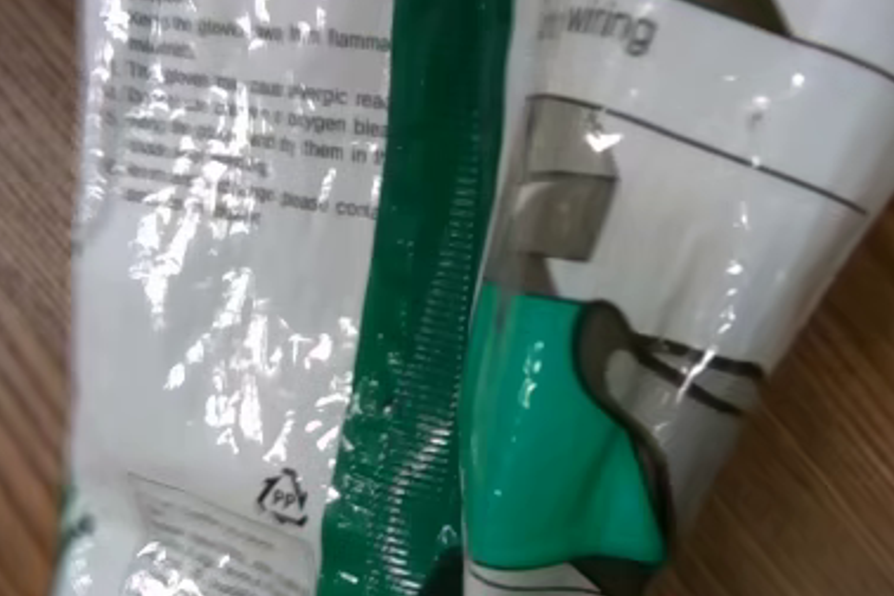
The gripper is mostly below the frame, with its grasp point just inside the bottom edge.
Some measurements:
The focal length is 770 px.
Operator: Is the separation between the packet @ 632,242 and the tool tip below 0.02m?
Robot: No
